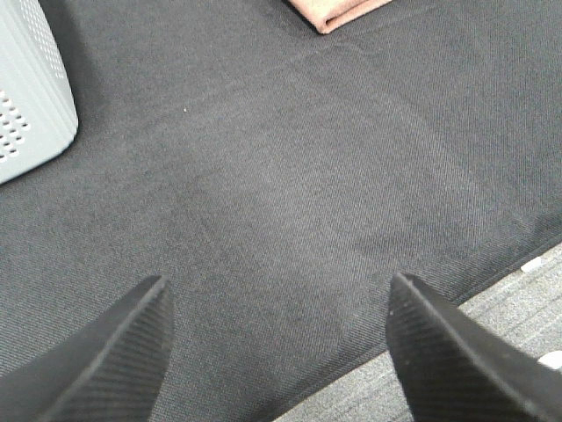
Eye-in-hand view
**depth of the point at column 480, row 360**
about 7.7 cm

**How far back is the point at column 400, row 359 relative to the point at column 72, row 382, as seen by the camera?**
about 4.2 cm

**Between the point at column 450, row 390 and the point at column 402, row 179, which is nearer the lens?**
the point at column 450, row 390

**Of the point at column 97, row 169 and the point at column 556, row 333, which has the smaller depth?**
the point at column 556, row 333

